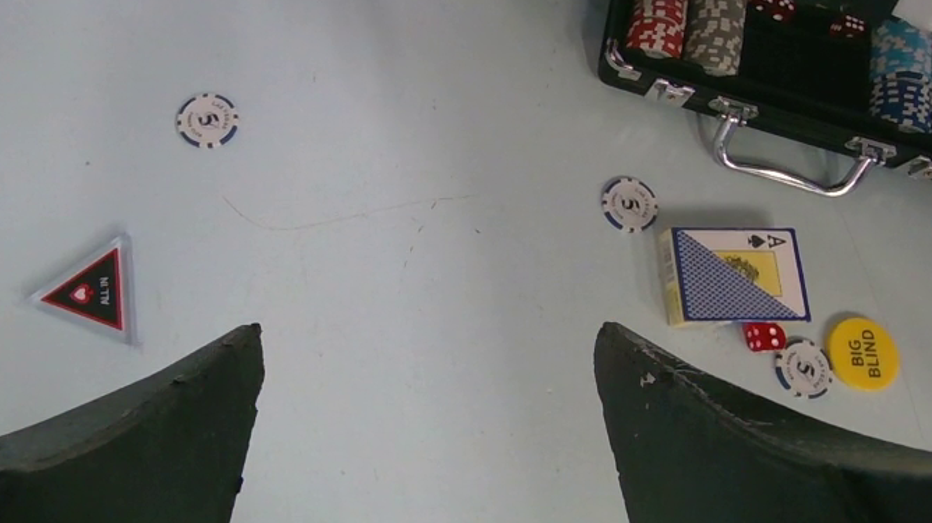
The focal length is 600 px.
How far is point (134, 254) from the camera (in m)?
0.381
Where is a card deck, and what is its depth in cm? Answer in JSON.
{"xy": [733, 275], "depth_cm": 39.7}
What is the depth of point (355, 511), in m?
0.354
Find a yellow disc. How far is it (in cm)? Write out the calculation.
Location: (862, 352)
Endpoints: (849, 318), (875, 390)
Size in pixels = √((875 - 849)² + (390 - 318)²) = 77 px
Physical size ≈ 5.0 cm
Distance = focal length × physical size / size in pixels = 600 × 5.0 / 77 = 39.0 cm
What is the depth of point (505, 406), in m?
0.380
